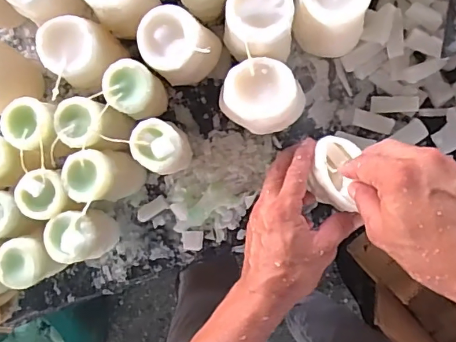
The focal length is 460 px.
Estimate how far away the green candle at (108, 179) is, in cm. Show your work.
Edges: (60, 177), (146, 172)
Actual size ≈ 9.3 cm
Size in pixels = √((146 - 60)² + (177 - 172)²) = 86 px
Depth = focal length × actual size / size in pixels = 460 × 9.3 / 86 = 49.7 cm
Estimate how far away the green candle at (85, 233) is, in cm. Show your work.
Edges: (43, 236), (119, 236)
Actual size ≈ 8.4 cm
Size in pixels = 119 - 43 = 76 px
Depth = focal length × actual size / size in pixels = 460 × 8.4 / 76 = 50.8 cm
